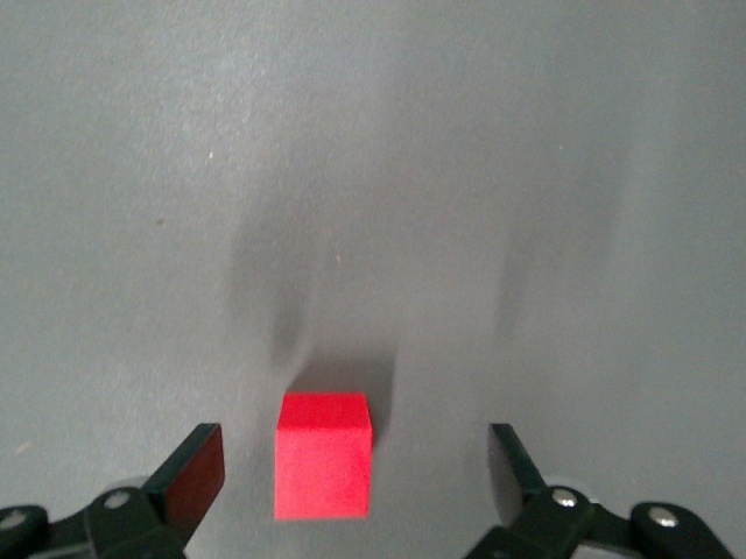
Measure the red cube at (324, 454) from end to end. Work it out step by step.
Physical size ≈ 4.8 cm
Opposite edges: (324, 393), (324, 518)
Size in pixels = 518 - 393 = 125 px
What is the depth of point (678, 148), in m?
0.207
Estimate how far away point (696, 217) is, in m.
0.211
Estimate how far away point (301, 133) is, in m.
0.186
